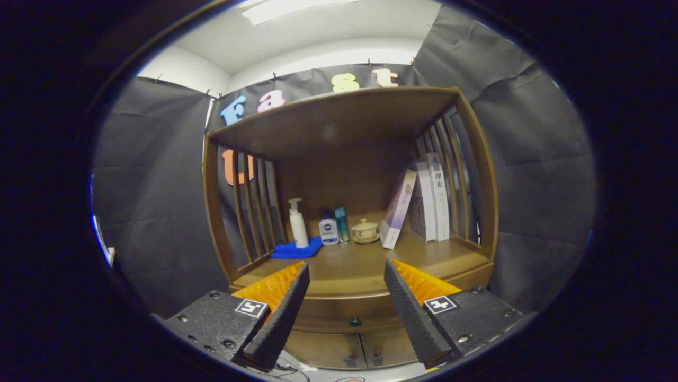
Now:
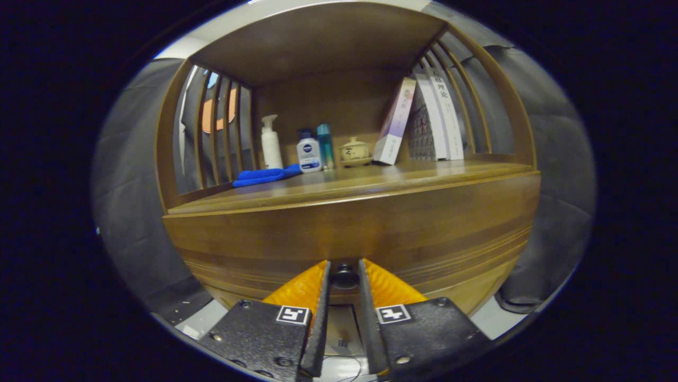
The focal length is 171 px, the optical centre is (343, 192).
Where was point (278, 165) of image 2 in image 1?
[305, 242]
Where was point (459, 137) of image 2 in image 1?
[447, 222]
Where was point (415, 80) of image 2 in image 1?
[416, 172]
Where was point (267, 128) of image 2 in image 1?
[293, 210]
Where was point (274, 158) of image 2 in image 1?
[301, 236]
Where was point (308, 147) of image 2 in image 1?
[328, 226]
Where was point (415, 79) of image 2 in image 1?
[416, 171]
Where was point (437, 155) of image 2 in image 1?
[427, 238]
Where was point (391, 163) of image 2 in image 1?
[391, 248]
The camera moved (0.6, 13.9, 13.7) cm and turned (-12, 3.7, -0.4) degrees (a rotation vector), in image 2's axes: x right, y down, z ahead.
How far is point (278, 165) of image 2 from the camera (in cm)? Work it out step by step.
Match in image 1: (305, 242)
Lens distortion: too large to triangulate
Estimated depth ≈ 40.0 cm
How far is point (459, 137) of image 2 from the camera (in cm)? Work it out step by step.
Match in image 1: (447, 222)
Lens distortion: too large to triangulate
Estimated depth ≈ 27.6 cm
